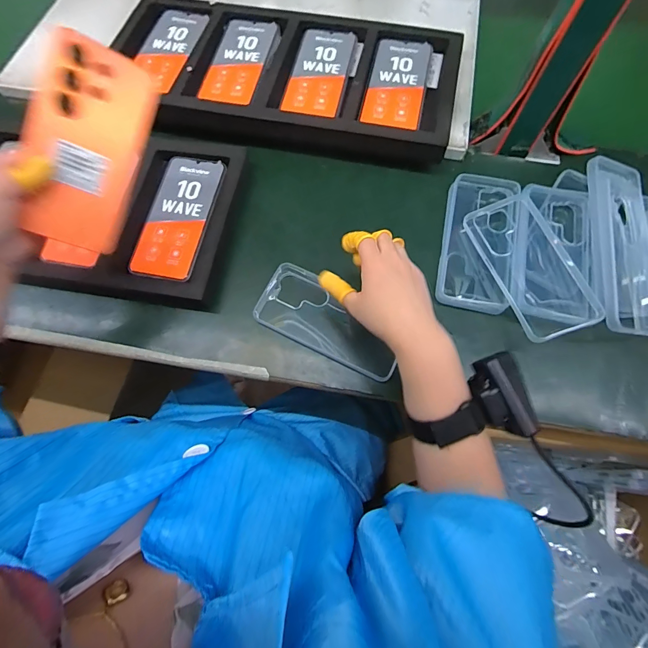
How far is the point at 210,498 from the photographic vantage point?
24.4cm

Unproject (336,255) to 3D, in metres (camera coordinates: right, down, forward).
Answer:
(0.015, -0.084, 0.430)

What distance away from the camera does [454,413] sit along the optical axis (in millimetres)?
289

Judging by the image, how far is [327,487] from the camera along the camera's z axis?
261mm

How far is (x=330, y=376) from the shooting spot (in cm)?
38.8

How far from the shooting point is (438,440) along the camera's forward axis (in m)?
0.286

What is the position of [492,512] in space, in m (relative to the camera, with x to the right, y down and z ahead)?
(0.118, 0.132, 0.245)

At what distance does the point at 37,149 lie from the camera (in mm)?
301

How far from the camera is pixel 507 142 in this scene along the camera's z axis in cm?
46.4

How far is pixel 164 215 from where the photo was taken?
0.440 meters

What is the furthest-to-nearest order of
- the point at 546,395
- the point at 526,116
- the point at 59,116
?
the point at 526,116
the point at 546,395
the point at 59,116

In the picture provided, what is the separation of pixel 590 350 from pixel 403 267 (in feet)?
0.834

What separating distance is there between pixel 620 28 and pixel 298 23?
1.958 ft

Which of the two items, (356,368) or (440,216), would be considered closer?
(356,368)

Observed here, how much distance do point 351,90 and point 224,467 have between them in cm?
47.8

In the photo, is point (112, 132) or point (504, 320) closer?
point (112, 132)

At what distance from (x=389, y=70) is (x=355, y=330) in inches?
14.40

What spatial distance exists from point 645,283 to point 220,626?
517 mm

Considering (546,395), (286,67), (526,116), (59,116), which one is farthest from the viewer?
(286,67)

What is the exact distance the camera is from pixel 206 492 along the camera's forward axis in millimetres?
248

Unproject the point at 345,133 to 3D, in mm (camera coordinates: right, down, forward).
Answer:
(28, -241, 442)

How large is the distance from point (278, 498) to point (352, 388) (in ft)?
0.531
